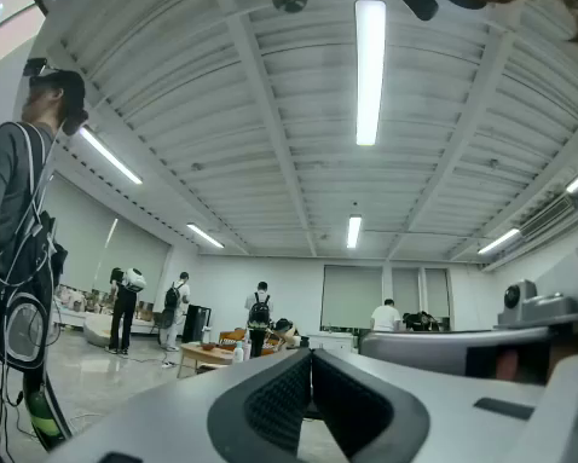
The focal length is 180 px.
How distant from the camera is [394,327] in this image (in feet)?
8.988

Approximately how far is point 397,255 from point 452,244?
1.395m

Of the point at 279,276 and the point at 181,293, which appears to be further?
the point at 279,276

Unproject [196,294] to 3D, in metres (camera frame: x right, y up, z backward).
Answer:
(-2.786, -1.790, -4.950)

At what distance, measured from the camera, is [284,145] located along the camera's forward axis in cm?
202.5

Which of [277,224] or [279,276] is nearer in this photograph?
[277,224]

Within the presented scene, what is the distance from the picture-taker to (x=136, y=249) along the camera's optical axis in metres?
3.788

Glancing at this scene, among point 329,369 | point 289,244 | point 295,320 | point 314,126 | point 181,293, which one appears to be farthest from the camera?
point 289,244

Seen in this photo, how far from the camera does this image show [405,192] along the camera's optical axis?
243.4 centimetres

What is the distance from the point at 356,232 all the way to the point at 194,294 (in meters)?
4.812

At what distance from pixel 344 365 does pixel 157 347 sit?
447.6 cm

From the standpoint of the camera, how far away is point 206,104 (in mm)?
1710

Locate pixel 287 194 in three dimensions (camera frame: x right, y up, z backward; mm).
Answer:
(-32, 600, -2931)

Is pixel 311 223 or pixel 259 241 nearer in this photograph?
pixel 311 223

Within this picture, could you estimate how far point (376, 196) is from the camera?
263.8 cm

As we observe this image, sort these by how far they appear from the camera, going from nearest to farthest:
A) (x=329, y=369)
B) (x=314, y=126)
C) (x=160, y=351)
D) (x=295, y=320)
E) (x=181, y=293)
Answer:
(x=329, y=369) → (x=314, y=126) → (x=160, y=351) → (x=181, y=293) → (x=295, y=320)

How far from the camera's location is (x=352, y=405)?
0.183 feet

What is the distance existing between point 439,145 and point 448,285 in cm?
387.4

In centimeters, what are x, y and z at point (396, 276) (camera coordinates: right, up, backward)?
(274.0, -108.9, -411.0)

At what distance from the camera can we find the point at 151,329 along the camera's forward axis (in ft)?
11.832

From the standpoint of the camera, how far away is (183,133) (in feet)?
6.703

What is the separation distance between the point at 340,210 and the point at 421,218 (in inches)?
54.15

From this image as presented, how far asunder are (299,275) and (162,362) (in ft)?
11.669
